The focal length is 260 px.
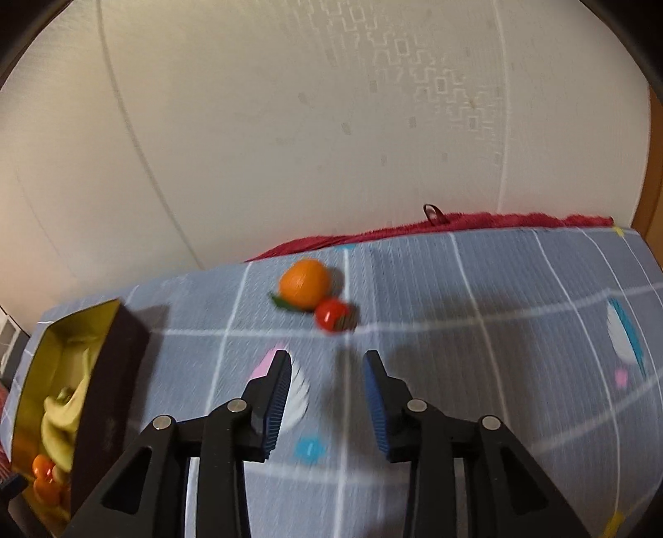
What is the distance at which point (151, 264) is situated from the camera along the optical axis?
34.1 cm

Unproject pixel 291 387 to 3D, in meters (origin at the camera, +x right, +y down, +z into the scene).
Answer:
(-0.024, 0.069, 0.169)

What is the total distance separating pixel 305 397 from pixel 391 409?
0.310 ft

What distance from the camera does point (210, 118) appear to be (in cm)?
19.2

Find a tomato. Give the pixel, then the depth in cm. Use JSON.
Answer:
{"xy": [332, 315], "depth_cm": 18.0}

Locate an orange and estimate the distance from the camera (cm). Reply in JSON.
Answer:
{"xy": [306, 284], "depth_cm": 19.1}

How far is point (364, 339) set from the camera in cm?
18.3

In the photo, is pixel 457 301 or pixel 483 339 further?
pixel 457 301

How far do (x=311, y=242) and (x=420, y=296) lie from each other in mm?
139

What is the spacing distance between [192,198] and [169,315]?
140 millimetres

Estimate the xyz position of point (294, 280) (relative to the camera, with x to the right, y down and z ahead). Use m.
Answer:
(-0.023, -0.006, 0.192)

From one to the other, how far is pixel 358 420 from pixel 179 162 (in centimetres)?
30.1

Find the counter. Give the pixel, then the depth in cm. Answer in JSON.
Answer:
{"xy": [497, 331], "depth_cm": 15.9}

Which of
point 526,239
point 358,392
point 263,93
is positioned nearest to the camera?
point 358,392

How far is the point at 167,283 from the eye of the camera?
0.957ft

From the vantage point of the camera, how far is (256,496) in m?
0.12

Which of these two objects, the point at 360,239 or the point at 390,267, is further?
the point at 360,239

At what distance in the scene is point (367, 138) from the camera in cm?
20.8

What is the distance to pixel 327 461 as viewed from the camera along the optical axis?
0.13 m

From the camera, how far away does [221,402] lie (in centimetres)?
16.8
